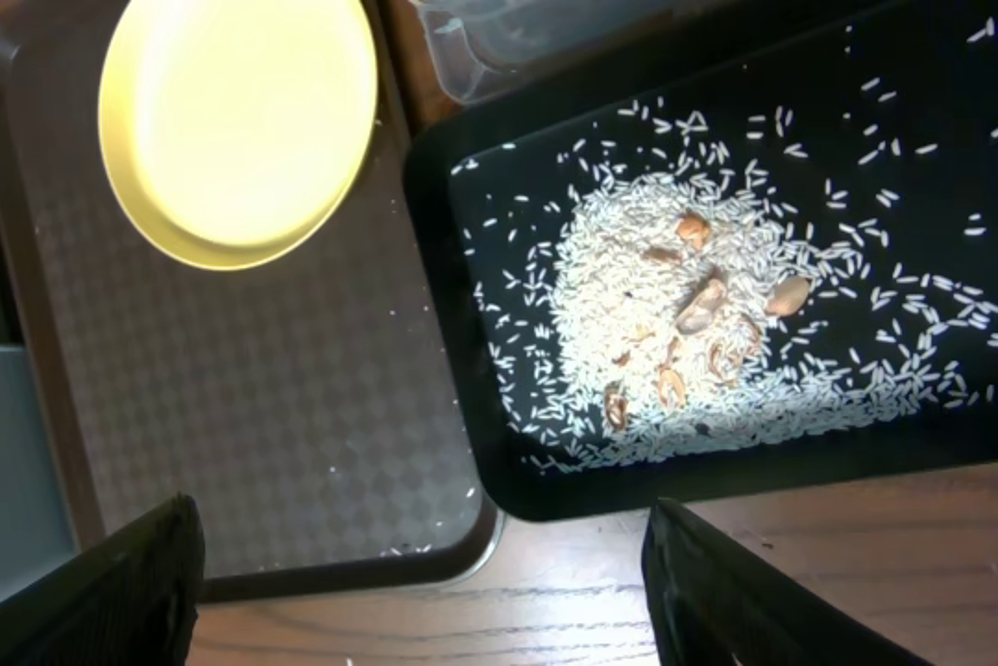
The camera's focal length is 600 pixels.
Question: Turning the camera which way, right or left, would fail to move the brown tray at (246, 389) toward the centre of the frame?
Answer: right

Question: Would turning the camera left reduce the error in centring the black tray at (756, 39)?
Answer: no

